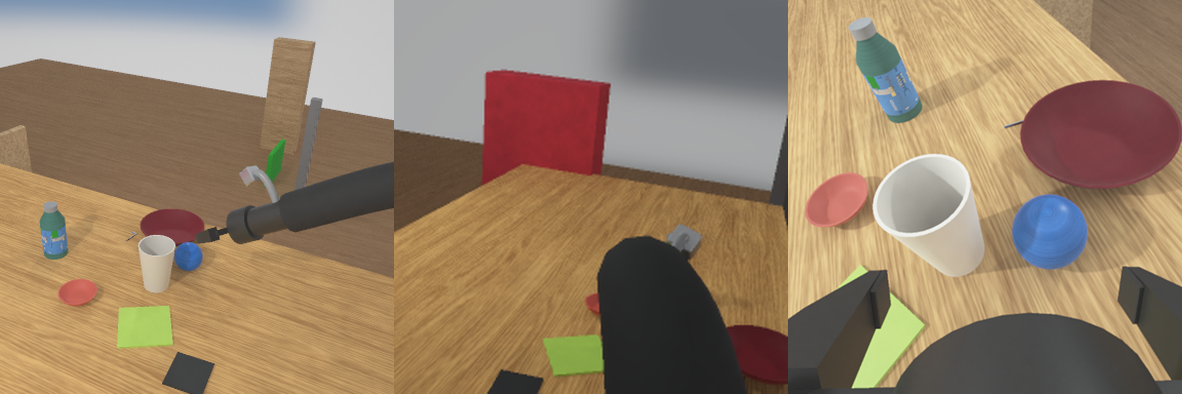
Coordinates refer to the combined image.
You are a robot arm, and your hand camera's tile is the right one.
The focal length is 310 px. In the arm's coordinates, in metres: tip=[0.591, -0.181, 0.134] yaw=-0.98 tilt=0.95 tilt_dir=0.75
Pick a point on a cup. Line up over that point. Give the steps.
Cup: at (929, 205)
Going straight down, the gripper lands at: (1034, 350)
Error right in the image ≈ -0.085 m
Error up in the image ≈ 0.123 m
Image right, in the arm's axes = (cos(yaw), sin(yaw)) = (cos(-0.98), sin(-0.98)) = (0.557, -0.830)
Image up, in the arm's axes = (-sin(yaw), cos(yaw)) = (0.830, 0.557)
Move = error right * image right + error up * image up = -0.085 * (0.557, -0.830) + 0.123 * (0.830, 0.557) = (0.055, 0.139) m
Goal = tip + move = (0.591, -0.181) + (0.055, 0.139) = (0.646, -0.042) m
Distance to move = sqrt(0.055^2 + 0.139^2) = 0.149 m
Lined up to begin with (within 0.02 m)? 0.149 >= 0.02, so no
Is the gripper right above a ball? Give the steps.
Ball: at (1049, 232)
Going straight down, the gripper lands at: (1034, 350)
Error right in the image ≈ 0.024 m
Error up in the image ≈ 0.074 m
Image right, in the arm's axes = (cos(yaw), sin(yaw)) = (cos(-0.98), sin(-0.98)) = (0.557, -0.830)
Image up, in the arm's axes = (-sin(yaw), cos(yaw)) = (0.830, 0.557)
Move = error right * image right + error up * image up = 0.024 * (0.557, -0.830) + 0.074 * (0.830, 0.557) = (0.075, 0.021) m
Goal = tip + move = (0.591, -0.181) + (0.075, 0.021) = (0.666, -0.160) m
Distance to move = sqrt(0.075^2 + 0.021^2) = 0.078 m
Lined up (within 0.02 m)? 0.078 >= 0.02, so no
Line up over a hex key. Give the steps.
Hex key: at (1013, 124)
Going straight down, the gripper lands at: (1034, 350)
Error right in the image ≈ -0.001 m
Error up in the image ≈ 0.274 m
Image right, in the arm's axes = (cos(yaw), sin(yaw)) = (cos(-0.98), sin(-0.98)) = (0.557, -0.830)
Image up, in the arm's axes = (-sin(yaw), cos(yaw)) = (0.830, 0.557)
Move = error right * image right + error up * image up = -0.001 * (0.557, -0.830) + 0.274 * (0.830, 0.557) = (0.227, 0.153) m
Goal = tip + move = (0.591, -0.181) + (0.227, 0.153) = (0.818, -0.028) m
Distance to move = sqrt(0.227^2 + 0.153^2) = 0.274 m
Lined up to begin with (within 0.02 m)? 0.274 >= 0.02, so no
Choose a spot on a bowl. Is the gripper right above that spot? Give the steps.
Bowl: at (1101, 134)
Going straight down, the gripper lands at: (1034, 350)
Error right in the image ≈ 0.104 m
Error up in the image ≈ 0.230 m
Image right, in the arm's axes = (cos(yaw), sin(yaw)) = (cos(-0.98), sin(-0.98)) = (0.557, -0.830)
Image up, in the arm's axes = (-sin(yaw), cos(yaw)) = (0.830, 0.557)
Move = error right * image right + error up * image up = 0.104 * (0.557, -0.830) + 0.230 * (0.830, 0.557) = (0.249, 0.042) m
Goal = tip + move = (0.591, -0.181) + (0.249, 0.042) = (0.840, -0.139) m
Distance to move = sqrt(0.249^2 + 0.042^2) = 0.253 m
Lined up (within 0.02 m)? 0.253 >= 0.02, so no
